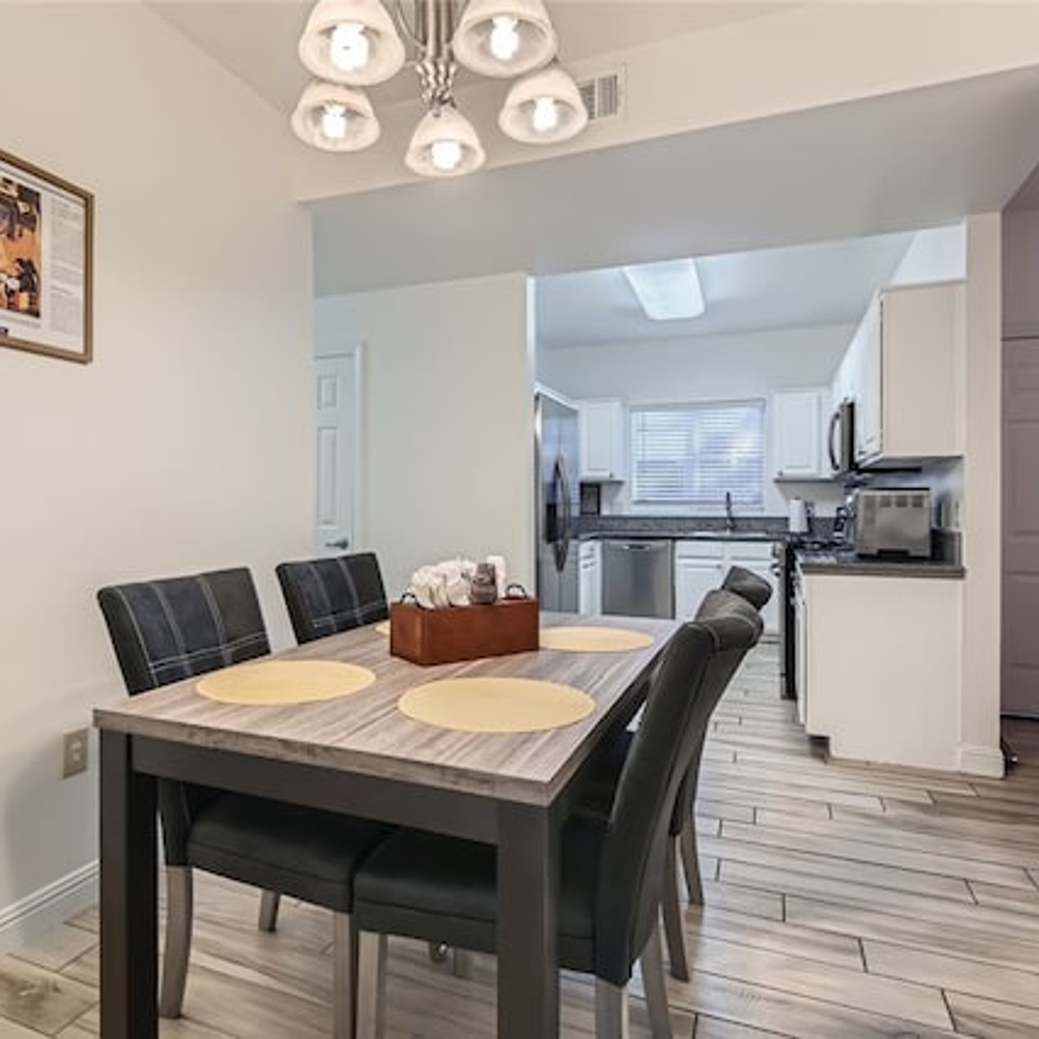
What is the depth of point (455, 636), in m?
1.702
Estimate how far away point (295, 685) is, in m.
1.482
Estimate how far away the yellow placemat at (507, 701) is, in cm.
131.4
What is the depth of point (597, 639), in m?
1.920
